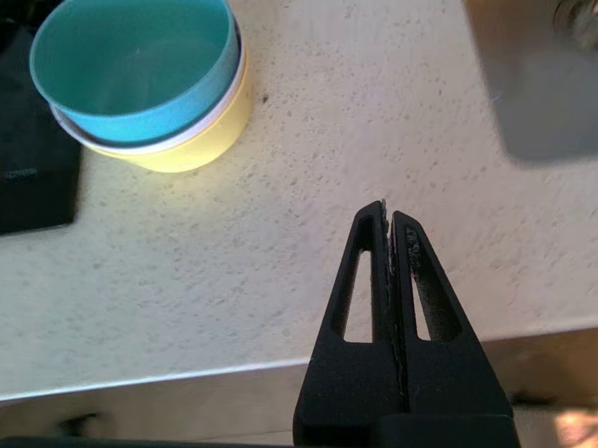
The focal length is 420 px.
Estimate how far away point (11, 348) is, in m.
0.258
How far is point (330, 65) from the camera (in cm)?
29.8
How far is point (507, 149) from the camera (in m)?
0.270
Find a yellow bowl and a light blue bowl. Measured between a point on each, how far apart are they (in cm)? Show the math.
Yellow bowl: pixel (184, 157), depth ≈ 25.9 cm
Light blue bowl: pixel (135, 58), depth ≈ 27.6 cm
Gap across the image ≈ 8.0 cm
Depth gap = 27.6 - 25.9 = 1.7 cm
Total distance = √(gap across the image² + depth gap²) = √(8.0² + 1.7²) = 8.2 cm
